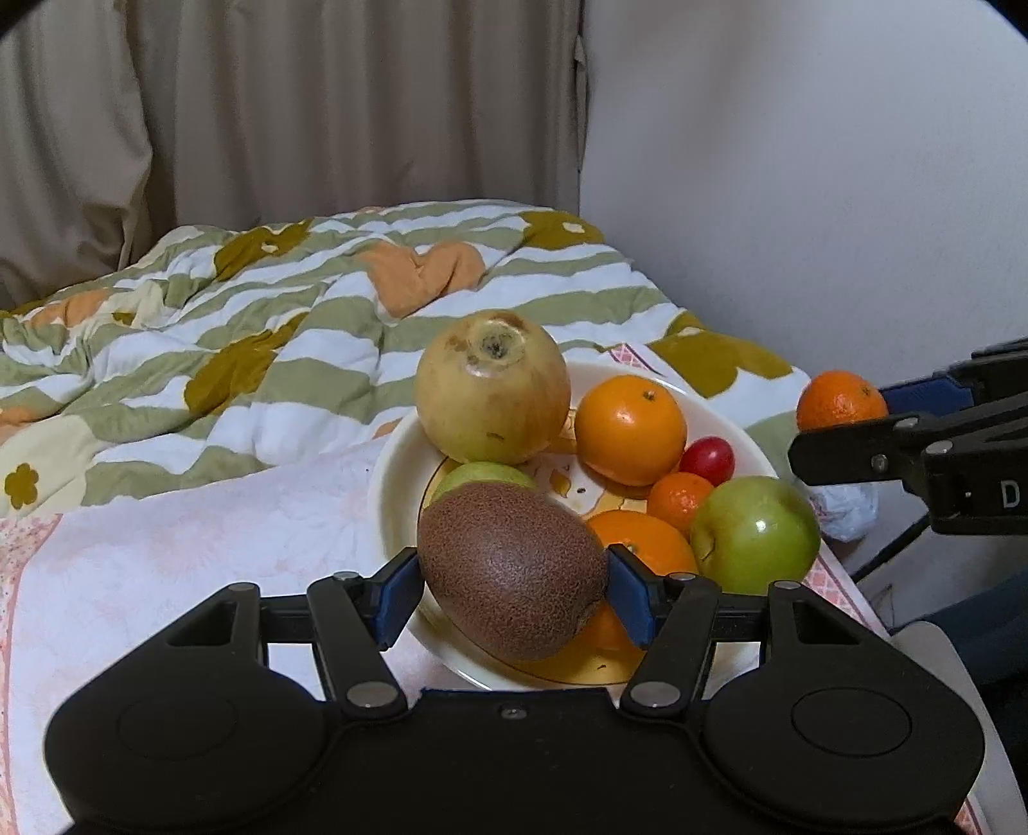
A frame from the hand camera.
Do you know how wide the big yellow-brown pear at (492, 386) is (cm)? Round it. Probably around 7 cm.
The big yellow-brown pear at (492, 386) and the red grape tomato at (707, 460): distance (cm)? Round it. About 12 cm apart.
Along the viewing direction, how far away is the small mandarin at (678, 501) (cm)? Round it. Depth: 21 cm.
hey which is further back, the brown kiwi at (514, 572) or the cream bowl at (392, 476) The cream bowl is more distant.
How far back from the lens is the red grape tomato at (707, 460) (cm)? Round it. Depth: 23 cm.
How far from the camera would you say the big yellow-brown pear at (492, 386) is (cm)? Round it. I'd estimate 19 cm.
